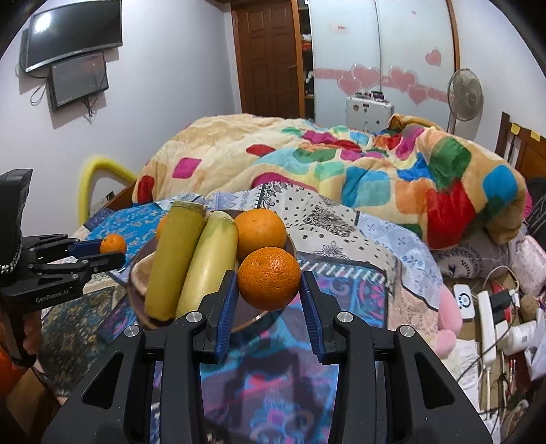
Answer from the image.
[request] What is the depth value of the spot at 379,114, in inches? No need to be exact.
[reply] Estimated at 48 in.
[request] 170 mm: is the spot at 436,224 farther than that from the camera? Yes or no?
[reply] Yes.
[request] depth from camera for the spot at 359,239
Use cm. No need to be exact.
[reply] 25 cm or so.
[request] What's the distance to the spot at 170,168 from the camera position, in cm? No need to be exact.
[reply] 63 cm.
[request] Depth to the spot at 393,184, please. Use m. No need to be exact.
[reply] That's 0.42 m.
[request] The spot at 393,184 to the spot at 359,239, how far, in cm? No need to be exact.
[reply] The distance is about 28 cm.
